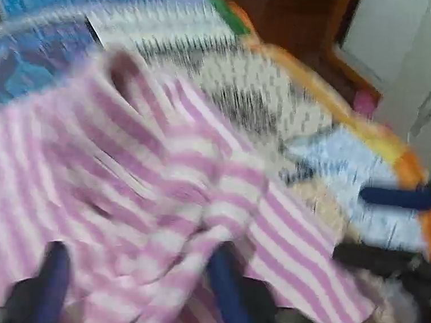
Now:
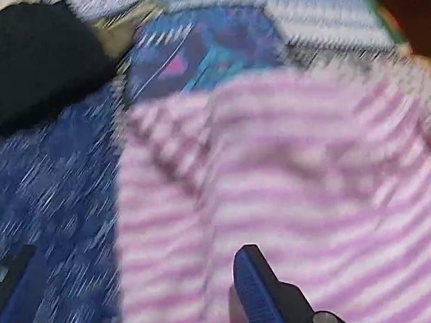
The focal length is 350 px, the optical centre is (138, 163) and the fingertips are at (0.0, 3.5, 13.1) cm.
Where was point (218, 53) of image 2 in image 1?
[23, 70]
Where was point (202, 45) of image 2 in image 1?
[12, 65]
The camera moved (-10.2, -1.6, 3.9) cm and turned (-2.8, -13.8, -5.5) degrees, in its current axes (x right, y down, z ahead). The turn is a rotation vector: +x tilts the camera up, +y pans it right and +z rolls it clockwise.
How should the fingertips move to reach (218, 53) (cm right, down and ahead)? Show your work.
Match in image 1: (23, 70)
Lens distortion: too large to triangulate
Estimated depth ~ 32.7 cm
Right of the camera ~ 7.9 cm
Down from the camera ~ -10.9 cm
Offset = (right, down, depth) - fingertips = (7.9, -10.9, 32.7) - (0.0, 3.5, 13.1) = (7.9, -14.4, 19.6) cm
Between the fingers? no
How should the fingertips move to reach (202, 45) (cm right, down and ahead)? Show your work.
Match in image 1: (12, 65)
Lens distortion: too large to triangulate
Estimated depth ~ 33.4 cm
Right of the camera ~ 6.4 cm
Down from the camera ~ -11.8 cm
Offset = (right, down, depth) - fingertips = (6.4, -11.8, 33.4) - (0.0, 3.5, 13.1) = (6.4, -15.3, 20.3) cm
Between the fingers? no
